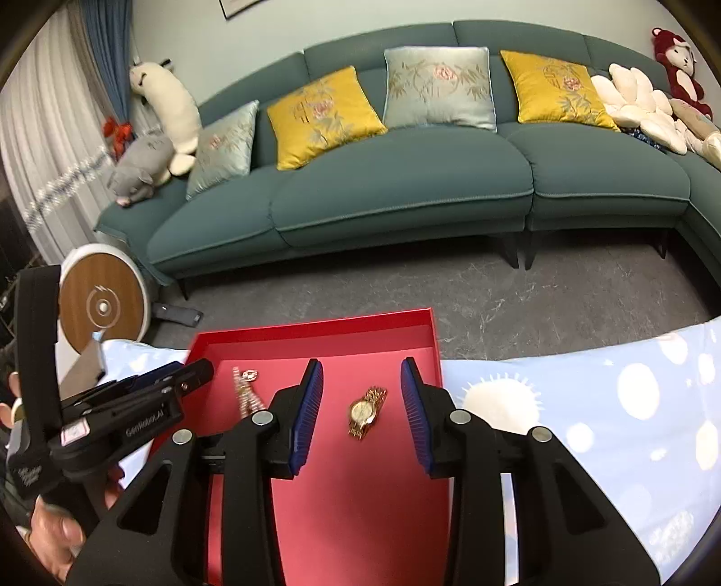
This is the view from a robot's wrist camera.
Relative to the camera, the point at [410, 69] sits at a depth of 76.8 centimetres.
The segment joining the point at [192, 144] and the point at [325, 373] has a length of 152.1 centimetres.
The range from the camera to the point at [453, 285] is 82.1 centimetres.
